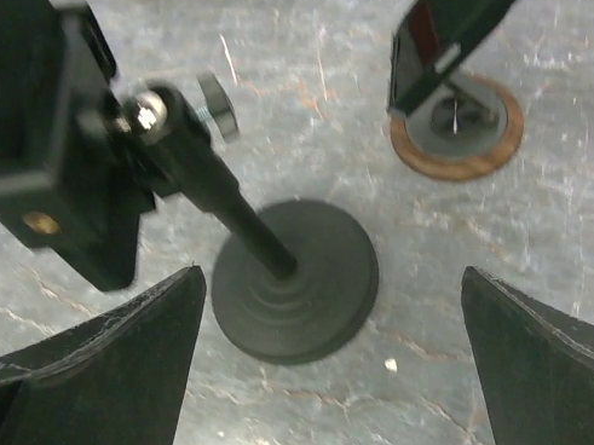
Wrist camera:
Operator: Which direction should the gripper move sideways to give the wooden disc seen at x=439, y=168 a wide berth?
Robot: Left
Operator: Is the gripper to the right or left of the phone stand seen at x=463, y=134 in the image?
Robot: Left
